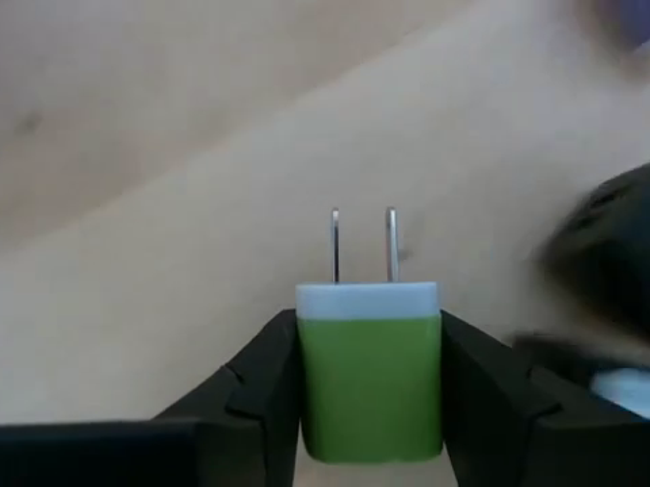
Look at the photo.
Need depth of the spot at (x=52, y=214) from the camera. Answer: 12.8 cm
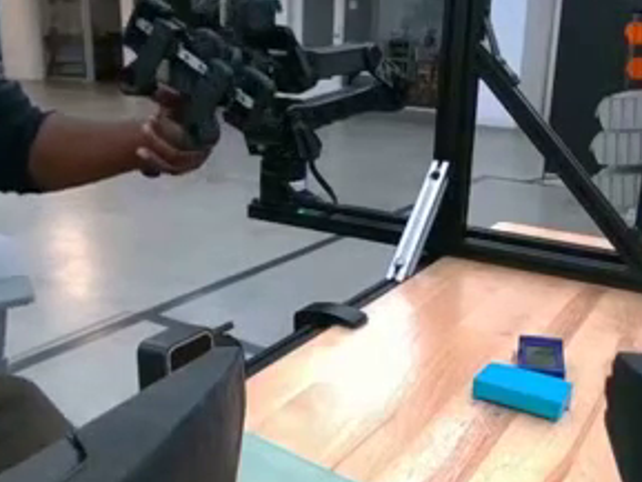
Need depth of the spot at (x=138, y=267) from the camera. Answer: 319.5 cm
